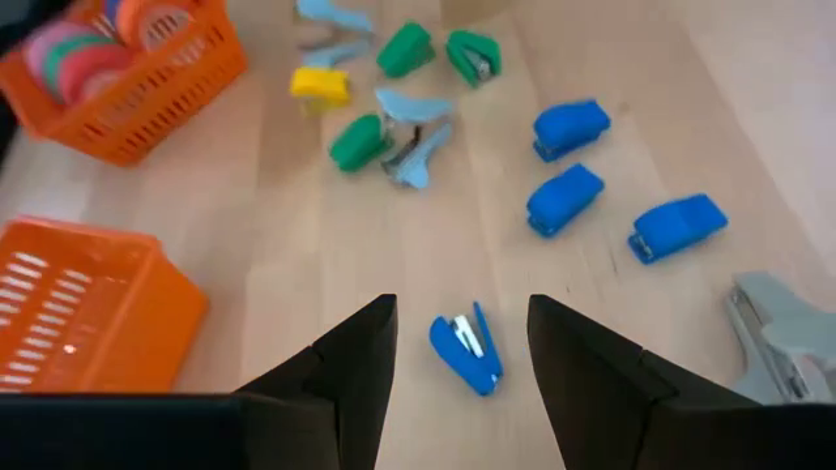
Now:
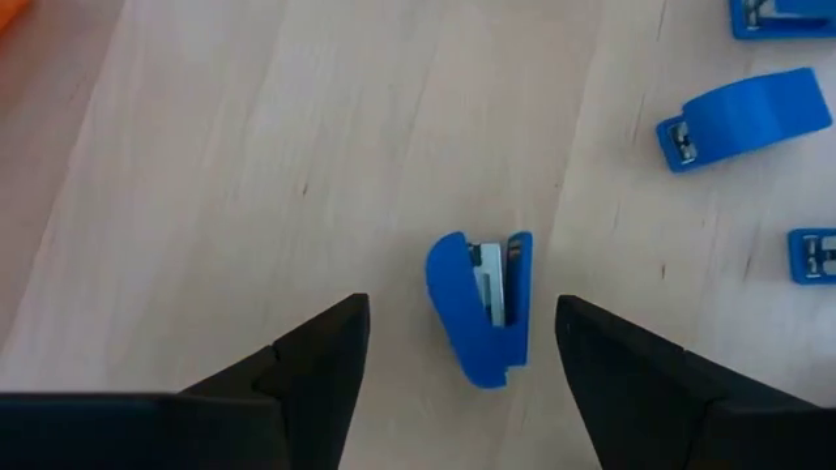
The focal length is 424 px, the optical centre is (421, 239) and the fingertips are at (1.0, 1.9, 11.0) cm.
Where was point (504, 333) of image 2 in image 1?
[485, 360]
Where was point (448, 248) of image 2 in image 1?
[436, 324]
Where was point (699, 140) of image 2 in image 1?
[544, 219]
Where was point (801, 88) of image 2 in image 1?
[579, 174]
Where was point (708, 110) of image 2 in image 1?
[541, 203]
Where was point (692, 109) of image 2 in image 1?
[531, 207]
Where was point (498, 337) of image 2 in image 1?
[482, 363]
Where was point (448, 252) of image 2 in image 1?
[437, 326]
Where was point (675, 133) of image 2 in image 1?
[534, 221]
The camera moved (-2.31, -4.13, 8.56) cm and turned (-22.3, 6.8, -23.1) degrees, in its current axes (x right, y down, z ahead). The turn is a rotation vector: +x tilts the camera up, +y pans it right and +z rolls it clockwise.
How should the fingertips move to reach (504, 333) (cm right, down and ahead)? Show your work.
Same point in image 1: (485, 360)
Lens distortion: small
With the camera's turn undone = (485, 360) rotated by (22.3, -6.8, 23.1) degrees = (416, 200)
Parallax in y = 200 − 333 = -133 px
Pixels from centre = 200 − 239 = -39 px
Depth = (focal length × move down − pixels from centre × move ahead) / parallax = (424 × (-4.13) − (-39) × 8.56) / (-133) = (-1751.12 − (-333.84)) / (-133) = -1417.28 / (-133) = 10.7 cm
Right of the camera = (x − centre x) × depth / focal length = (504 − 421) × 10.7 / 424 = 2.1 cm
Down from the camera = (y − centre y) × depth / focal length = (333 − 239) × 10.7 / 424 = 2.4 cm
From the fingertips = (right, down, depth) − fingertips = (2.1, 2.4, 10.7) − (1.0, 1.9, 11.0) = (1.1, 0.5, -0.3) cm
Between the fingers? yes
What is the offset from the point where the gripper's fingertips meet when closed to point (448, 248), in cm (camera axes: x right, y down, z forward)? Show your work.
Same point in image 1: (436, 324)
Lens distortion: small
With the camera's turn undone = (436, 324) rotated by (22.3, -6.8, 23.1) degrees = (385, 150)
Parallax in y = 150 − 248 = -98 px
Pixels from centre = 150 − 239 = -89 px
Depth = (focal length × move down − pixels from centre × move ahead) / parallax = (424 × (-4.13) − (-89) × 8.56) / (-98) = (-1751.12 − (-761.84)) / (-98) = -989.28 / (-98) = 10.1 cm
Right of the camera = (x − centre x) × depth / focal length = (448 − 421) × 10.1 / 424 = 0.6 cm
Down from the camera = (y − centre y) × depth / focal length = (248 − 239) × 10.1 / 424 = 0.2 cm
From the fingertips = (right, down, depth) − fingertips = (0.6, 0.2, 10.1) − (1.0, 1.9, 11.0) = (-0.4, -1.7, -0.9) cm
Between the fingers? no
